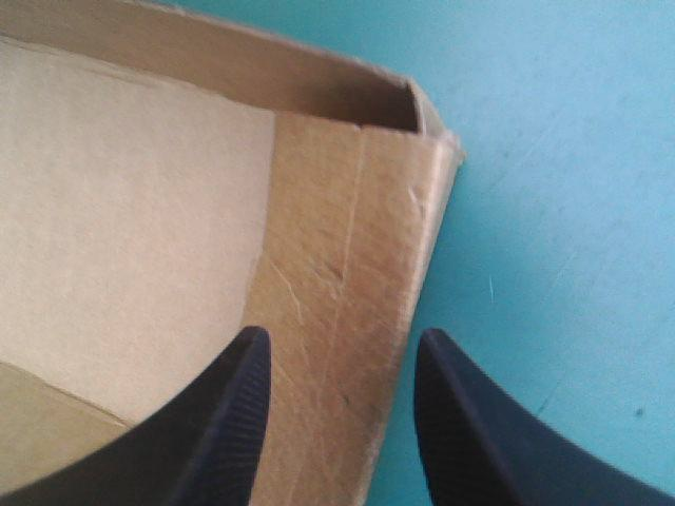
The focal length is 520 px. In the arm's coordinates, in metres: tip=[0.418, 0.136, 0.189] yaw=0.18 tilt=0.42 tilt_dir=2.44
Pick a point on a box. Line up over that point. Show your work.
Box: at (209, 176)
Going straight down, the gripper lands at: (406, 293)
Offset right in the image ≈ -0.091 m
Offset up in the image ≈ 0.050 m
Image right, in the arm's axes = (cos(yaw), sin(yaw)) = (cos(0.18), sin(0.18)) = (0.984, 0.179)
Image up, in the arm's axes = (-sin(yaw), cos(yaw)) = (-0.179, 0.984)
Move = offset right × image right + offset up × image up = -0.091 × (0.984, 0.179) + 0.050 × (-0.179, 0.984) = (-0.098, 0.033) m
Target = tip + move = (0.418, 0.136) + (-0.098, 0.033) = (0.320, 0.169) m
Distance to move = √((-0.098)² + 0.033²) = 0.103 m
Already lined up (within 0.02 m)? 0.103 ≥ 0.02, so no
